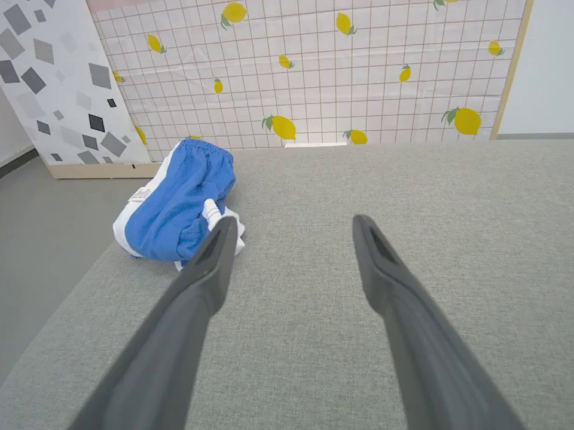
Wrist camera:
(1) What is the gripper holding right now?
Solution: Nothing
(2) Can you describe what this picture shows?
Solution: Two dark gripper fingers reach over a grey surface where a bundle of blue and white fabric lies to the left, with patterned white panels standing behind.
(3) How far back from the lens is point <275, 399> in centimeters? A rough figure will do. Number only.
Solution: 20
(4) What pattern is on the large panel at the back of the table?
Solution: Yellow lemons on a grid
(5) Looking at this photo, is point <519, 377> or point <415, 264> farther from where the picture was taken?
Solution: point <415, 264>
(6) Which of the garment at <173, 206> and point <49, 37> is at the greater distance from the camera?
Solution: point <49, 37>
